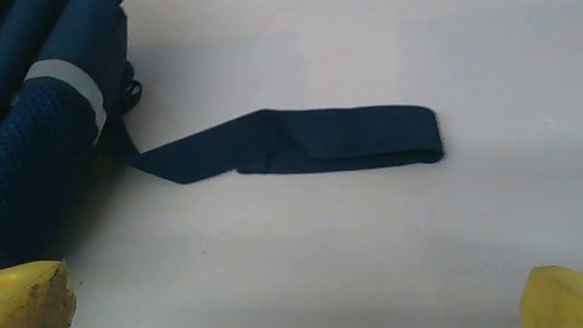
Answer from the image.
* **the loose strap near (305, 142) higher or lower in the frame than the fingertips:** higher
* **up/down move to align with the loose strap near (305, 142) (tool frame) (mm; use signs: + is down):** 39
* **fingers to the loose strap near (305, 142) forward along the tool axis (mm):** 133
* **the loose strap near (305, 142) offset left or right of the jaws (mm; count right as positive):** 5
